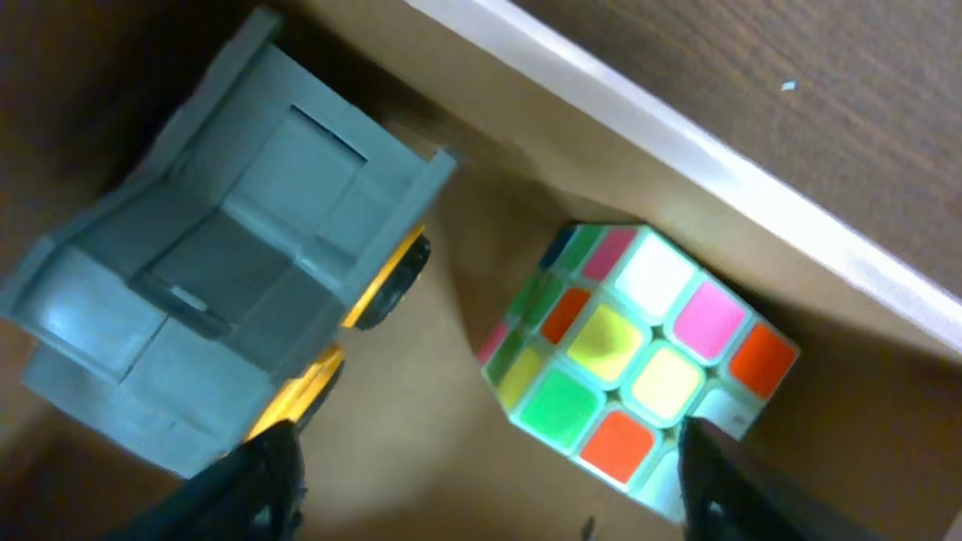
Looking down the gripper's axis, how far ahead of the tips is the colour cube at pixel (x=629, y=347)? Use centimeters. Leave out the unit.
2.8

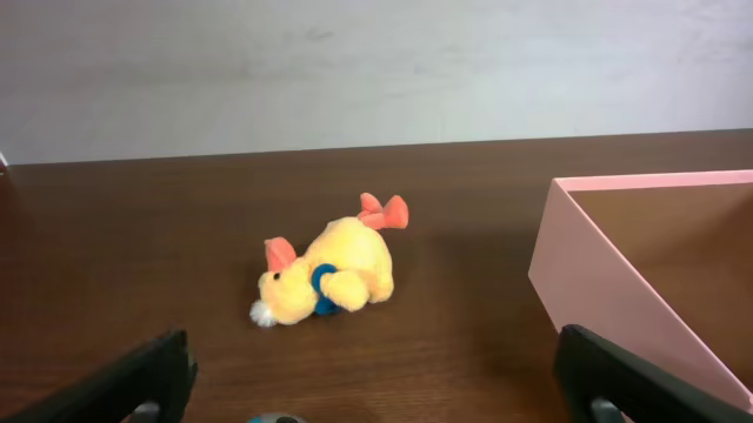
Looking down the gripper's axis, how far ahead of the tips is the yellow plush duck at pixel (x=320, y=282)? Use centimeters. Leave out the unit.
17.3

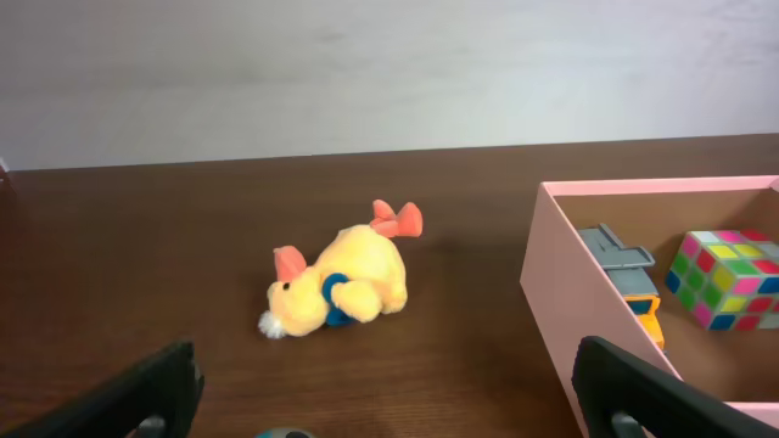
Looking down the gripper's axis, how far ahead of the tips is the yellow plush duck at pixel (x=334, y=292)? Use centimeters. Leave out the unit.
17.1

